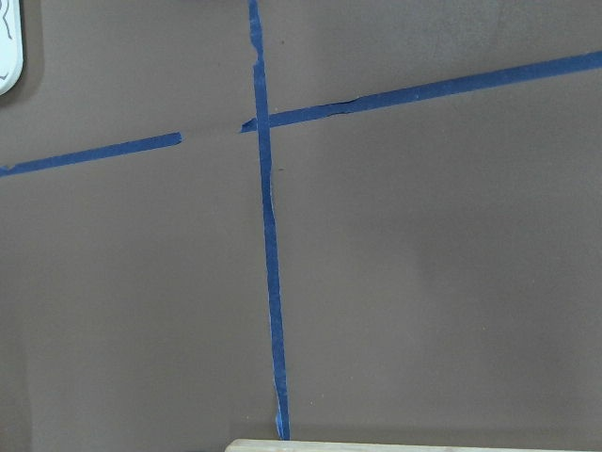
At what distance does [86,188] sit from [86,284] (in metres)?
0.085

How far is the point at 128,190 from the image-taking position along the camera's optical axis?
1.221 feet

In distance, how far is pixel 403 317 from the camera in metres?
0.295

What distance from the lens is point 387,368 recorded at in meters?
0.298

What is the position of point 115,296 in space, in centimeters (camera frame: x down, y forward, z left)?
(6.1, 37.4, 16.1)

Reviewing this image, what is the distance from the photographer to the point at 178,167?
1.170 feet

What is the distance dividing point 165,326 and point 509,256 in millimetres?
264

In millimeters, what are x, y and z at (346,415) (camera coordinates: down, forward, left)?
(134, 306, -31)

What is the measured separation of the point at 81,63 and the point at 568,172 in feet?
1.317

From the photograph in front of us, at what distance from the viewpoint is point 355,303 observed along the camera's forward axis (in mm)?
307

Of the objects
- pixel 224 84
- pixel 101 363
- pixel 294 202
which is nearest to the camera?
pixel 294 202

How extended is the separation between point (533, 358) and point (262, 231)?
200 mm

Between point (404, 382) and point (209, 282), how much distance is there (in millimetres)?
163

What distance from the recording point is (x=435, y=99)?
0.293m

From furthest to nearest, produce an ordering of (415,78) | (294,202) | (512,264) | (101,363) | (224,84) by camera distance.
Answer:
(101,363) > (224,84) > (294,202) > (415,78) > (512,264)

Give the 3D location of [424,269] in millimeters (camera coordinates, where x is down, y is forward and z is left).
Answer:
(30, 292, -82)

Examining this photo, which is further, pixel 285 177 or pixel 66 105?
pixel 66 105

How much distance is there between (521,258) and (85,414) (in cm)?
37.5

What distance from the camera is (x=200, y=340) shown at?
0.345 meters

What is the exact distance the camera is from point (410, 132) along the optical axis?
0.297 m

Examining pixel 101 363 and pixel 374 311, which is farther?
pixel 101 363

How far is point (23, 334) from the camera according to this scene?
406 millimetres

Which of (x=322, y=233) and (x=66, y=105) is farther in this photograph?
(x=66, y=105)
